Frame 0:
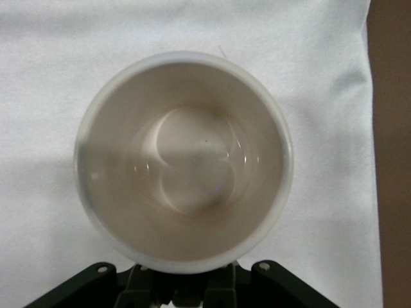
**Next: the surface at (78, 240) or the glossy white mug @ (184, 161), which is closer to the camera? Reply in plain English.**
The glossy white mug @ (184, 161) is the nearer one.

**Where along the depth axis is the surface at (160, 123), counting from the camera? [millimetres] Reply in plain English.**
The depth is 165 mm.

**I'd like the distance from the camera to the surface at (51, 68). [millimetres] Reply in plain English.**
It's 195 mm away.

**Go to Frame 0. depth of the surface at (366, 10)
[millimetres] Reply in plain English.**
It's about 182 mm away.

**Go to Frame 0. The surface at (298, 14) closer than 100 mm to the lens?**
no

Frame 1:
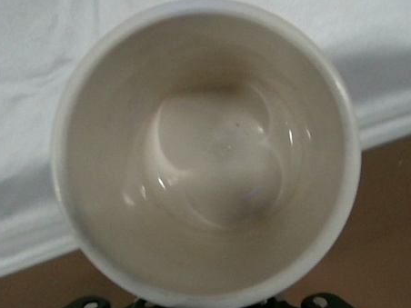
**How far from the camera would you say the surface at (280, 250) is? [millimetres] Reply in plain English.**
114 mm, roughly.

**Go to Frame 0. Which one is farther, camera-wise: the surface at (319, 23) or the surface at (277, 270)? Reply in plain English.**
Probably the surface at (319, 23).

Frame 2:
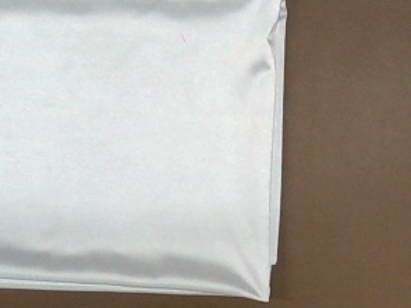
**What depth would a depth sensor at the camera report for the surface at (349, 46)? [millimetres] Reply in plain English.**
I'd estimate 588 mm.

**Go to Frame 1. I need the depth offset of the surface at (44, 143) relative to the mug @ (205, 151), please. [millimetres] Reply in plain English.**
90 mm more distance.

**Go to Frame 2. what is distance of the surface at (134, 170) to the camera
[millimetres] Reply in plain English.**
Depth: 631 mm.

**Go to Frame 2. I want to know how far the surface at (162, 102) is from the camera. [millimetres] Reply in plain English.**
The camera is 625 mm from the surface at (162, 102).

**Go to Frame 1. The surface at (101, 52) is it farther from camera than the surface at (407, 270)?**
no

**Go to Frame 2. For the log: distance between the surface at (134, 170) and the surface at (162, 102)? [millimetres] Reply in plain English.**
About 83 mm, straight-line.

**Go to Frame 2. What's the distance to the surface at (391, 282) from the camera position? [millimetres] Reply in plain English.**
579 mm or so.

